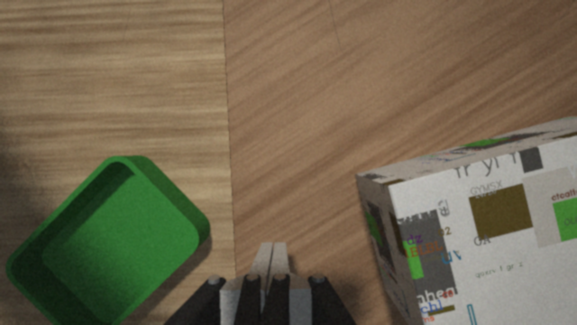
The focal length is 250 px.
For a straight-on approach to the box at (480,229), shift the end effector 106mm right and 22mm up.
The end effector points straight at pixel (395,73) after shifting 91mm right and 123mm up.
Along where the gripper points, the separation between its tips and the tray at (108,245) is 52mm.
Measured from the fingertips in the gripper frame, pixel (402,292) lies 79mm right, 25mm down and 7mm forward.
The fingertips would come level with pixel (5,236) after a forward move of 56mm.
